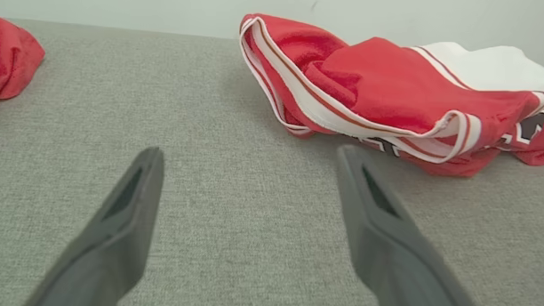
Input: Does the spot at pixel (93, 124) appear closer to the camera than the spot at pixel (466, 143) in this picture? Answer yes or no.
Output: No.
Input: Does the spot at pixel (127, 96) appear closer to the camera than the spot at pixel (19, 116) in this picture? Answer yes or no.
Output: No.
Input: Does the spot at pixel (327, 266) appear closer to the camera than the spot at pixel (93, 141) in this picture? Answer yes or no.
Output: Yes.
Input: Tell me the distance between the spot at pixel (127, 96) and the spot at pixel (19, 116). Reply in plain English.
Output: I get 2.9 in.
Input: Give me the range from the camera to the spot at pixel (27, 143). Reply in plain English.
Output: About 9.8 in from the camera.
